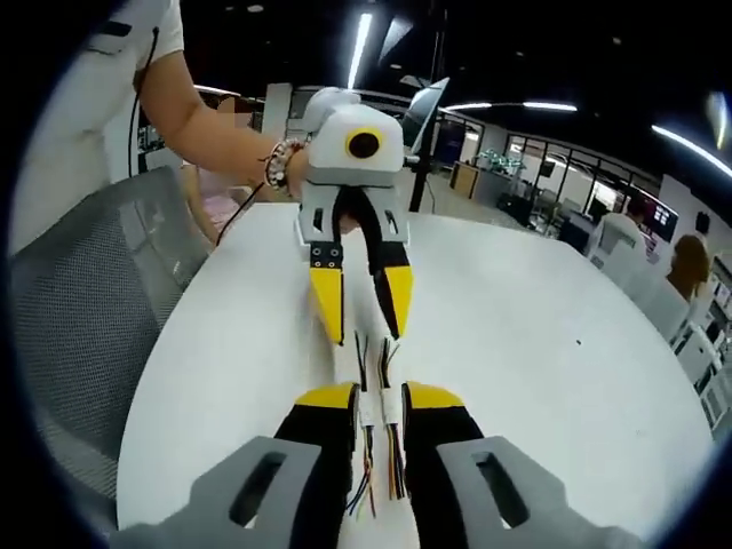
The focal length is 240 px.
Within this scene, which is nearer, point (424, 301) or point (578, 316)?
point (424, 301)

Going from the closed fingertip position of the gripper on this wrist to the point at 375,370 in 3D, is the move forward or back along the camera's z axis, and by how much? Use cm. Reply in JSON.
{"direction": "forward", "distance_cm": 9.2}

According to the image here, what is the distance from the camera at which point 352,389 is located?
10.5 cm

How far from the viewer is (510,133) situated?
513.6 cm

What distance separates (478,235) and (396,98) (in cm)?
611.7

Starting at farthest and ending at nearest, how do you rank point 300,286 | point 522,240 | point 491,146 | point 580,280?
point 491,146 → point 522,240 → point 580,280 → point 300,286

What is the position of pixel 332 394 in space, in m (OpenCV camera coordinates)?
(-0.019, 0.050, 0.097)

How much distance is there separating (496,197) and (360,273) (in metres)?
5.472

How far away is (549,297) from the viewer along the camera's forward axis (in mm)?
388

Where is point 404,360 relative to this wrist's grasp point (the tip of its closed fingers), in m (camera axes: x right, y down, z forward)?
(0.018, 0.027, 0.107)

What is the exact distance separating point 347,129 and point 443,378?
23.4cm

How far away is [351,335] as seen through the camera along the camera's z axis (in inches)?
9.96

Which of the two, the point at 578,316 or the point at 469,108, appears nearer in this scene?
the point at 578,316

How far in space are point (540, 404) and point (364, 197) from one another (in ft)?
0.920

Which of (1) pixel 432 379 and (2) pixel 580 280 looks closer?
(1) pixel 432 379

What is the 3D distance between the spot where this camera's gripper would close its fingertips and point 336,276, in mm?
74

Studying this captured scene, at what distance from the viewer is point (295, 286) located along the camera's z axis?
1.003 ft

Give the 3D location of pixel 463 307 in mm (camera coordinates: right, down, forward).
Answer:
(125, 39, 324)

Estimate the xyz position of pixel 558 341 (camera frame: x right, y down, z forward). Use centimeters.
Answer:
(28.2, 9.5, 28.5)

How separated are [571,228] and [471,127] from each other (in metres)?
3.817

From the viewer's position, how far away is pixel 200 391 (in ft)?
0.516

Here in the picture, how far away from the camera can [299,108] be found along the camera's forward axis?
473.8cm

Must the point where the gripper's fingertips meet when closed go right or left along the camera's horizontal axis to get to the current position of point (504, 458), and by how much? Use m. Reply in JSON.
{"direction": "right", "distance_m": 0.022}

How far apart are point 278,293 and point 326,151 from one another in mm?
191

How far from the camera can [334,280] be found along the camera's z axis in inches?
6.13

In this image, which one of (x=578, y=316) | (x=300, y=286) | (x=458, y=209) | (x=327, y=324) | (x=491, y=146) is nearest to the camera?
(x=327, y=324)

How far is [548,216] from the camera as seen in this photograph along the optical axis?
13.687ft
